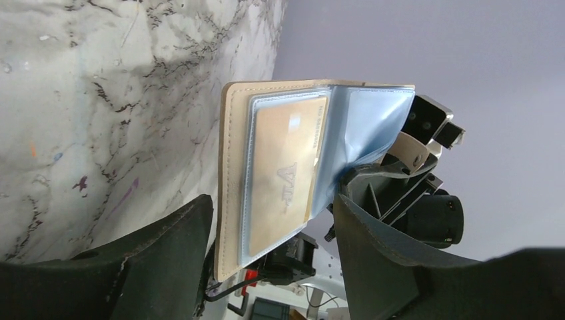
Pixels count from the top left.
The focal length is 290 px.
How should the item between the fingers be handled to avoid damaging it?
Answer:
Grip it gently, without bending it.
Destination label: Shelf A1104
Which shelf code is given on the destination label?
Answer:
A1104
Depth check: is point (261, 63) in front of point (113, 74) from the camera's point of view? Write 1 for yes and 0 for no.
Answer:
0
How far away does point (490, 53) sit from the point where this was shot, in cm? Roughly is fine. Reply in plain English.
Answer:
Measured from the camera, point (490, 53) is 62 centimeters away.
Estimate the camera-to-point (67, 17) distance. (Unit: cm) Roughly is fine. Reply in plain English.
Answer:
Measured from the camera, point (67, 17) is 8 centimeters away.
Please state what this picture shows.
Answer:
A tan card holder with an orange-tan card behind a clear window is seen near two dark gripper fingers, beside a marble-patterned surface.
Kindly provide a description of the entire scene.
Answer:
A tan, stitched holder containing a card stands out in the centre, between two dark fingers at the lower edge. A white surface with dark marble-like veins lies to the left, and a plain pale greyish area fills the upper right. Black mechanical equipment is visible behind the holder.
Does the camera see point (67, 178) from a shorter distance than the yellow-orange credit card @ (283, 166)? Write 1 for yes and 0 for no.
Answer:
1
